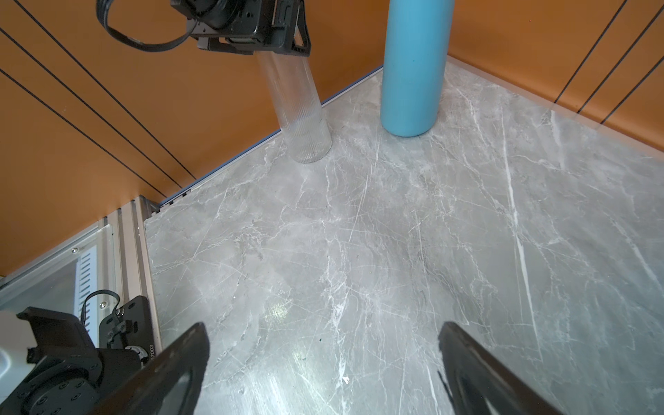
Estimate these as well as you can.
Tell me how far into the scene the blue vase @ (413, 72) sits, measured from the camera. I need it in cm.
32.7 cm or so.

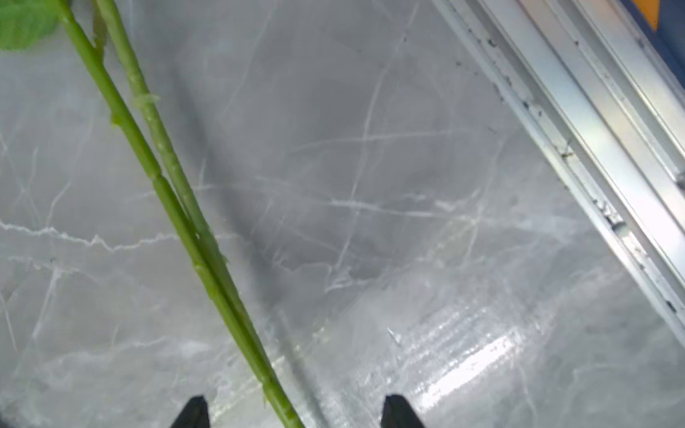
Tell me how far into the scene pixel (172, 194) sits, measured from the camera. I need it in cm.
13.8 cm or so.

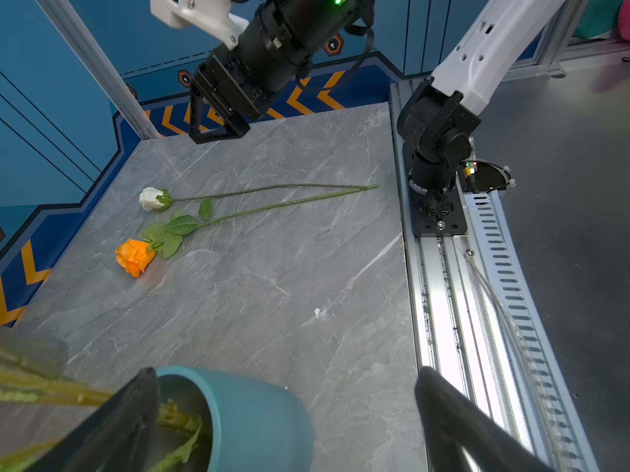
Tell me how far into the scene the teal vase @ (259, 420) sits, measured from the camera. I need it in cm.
16.5 cm or so.

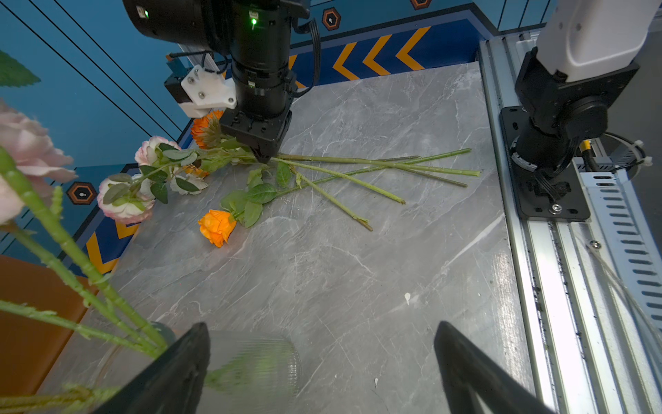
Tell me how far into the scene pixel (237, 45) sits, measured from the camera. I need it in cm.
20.6 cm or so.

